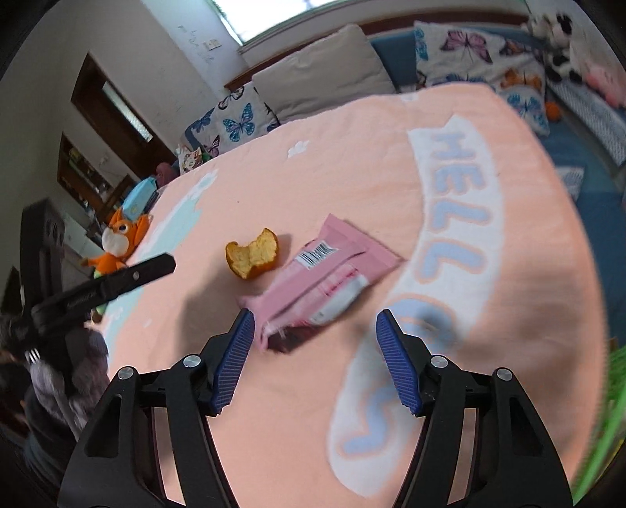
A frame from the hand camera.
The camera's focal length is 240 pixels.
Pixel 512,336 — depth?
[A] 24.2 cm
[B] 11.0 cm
[B] 11.0 cm
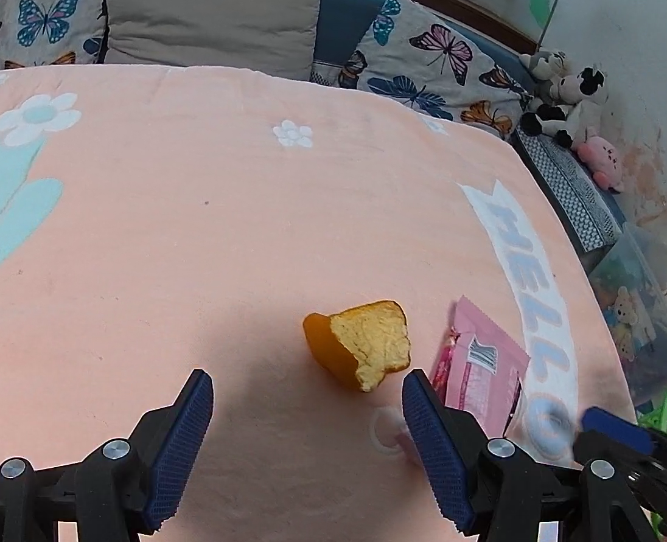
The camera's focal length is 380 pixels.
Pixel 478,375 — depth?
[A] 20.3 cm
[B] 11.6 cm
[A] 20.3 cm
